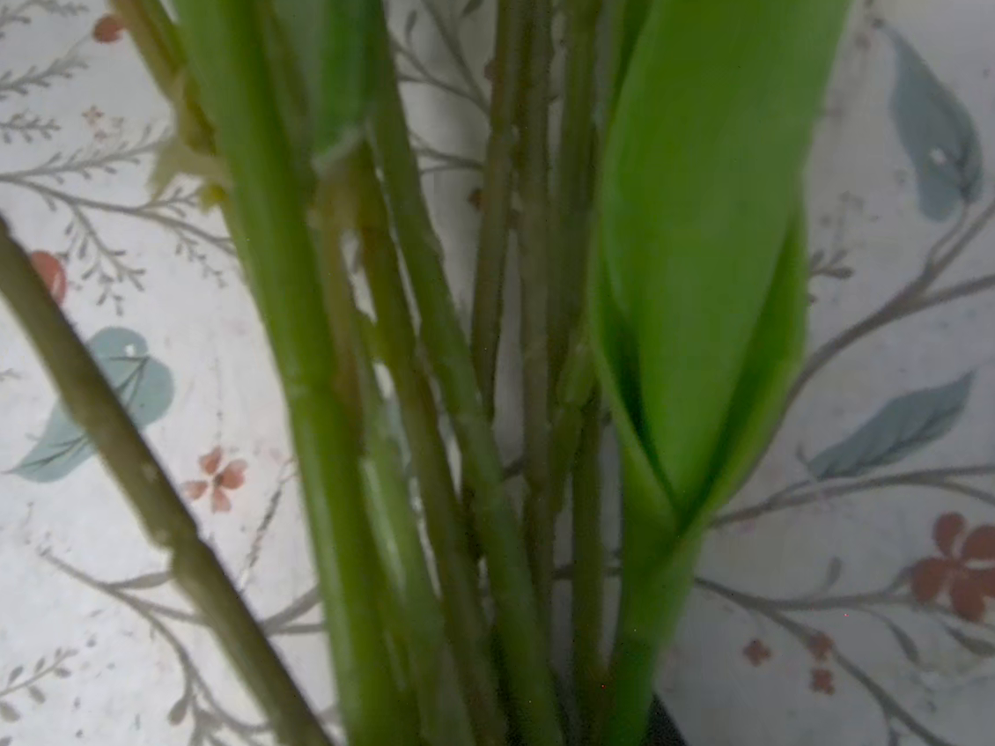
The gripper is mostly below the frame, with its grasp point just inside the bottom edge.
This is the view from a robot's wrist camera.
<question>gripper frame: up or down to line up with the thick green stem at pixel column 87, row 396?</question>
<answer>up</answer>
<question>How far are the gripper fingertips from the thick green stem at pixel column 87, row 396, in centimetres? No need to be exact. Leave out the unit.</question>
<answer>9</answer>
